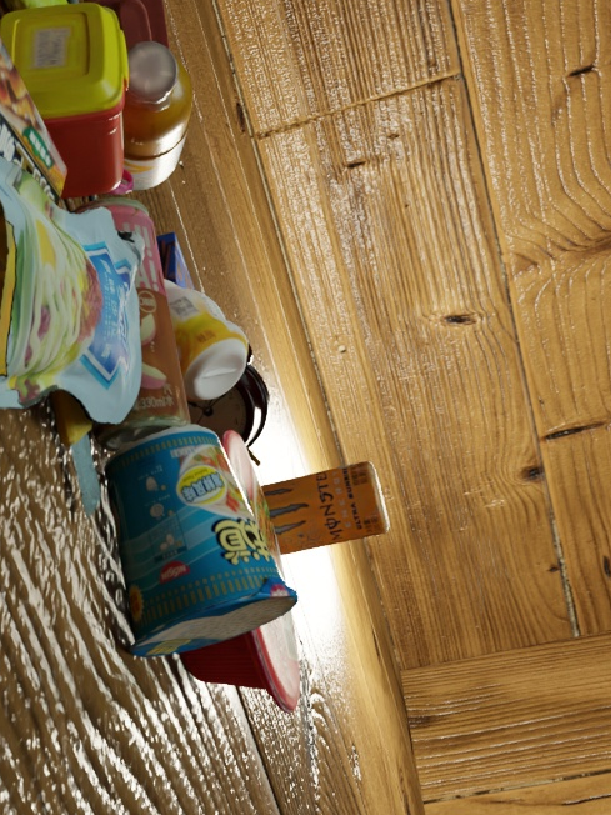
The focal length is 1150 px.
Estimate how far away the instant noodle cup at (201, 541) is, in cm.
65.5
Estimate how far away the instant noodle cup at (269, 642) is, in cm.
78.5
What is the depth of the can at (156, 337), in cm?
69.2
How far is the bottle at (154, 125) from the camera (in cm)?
79.5
